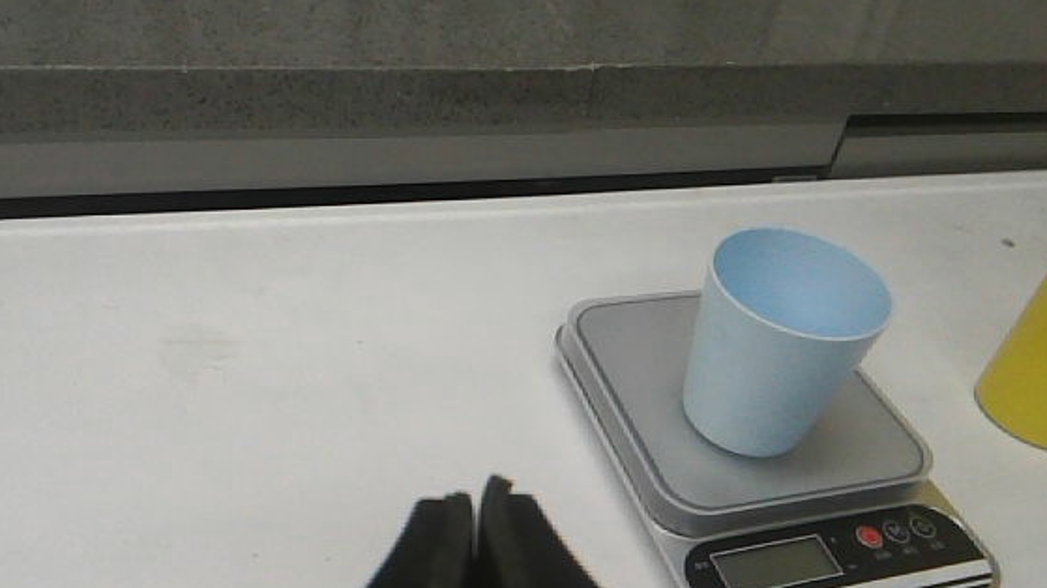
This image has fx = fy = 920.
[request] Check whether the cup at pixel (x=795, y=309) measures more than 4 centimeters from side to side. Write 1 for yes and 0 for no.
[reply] 1
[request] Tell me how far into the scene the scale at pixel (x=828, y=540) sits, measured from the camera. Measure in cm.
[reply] Somewhere near 40.5 centimeters.
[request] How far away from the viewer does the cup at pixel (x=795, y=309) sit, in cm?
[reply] I'd estimate 42.1 centimeters.
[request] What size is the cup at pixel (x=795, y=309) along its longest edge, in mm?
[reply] Approximately 101 millimeters.
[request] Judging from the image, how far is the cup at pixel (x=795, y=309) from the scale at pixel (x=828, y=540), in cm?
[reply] Looks like 10.3 centimeters.
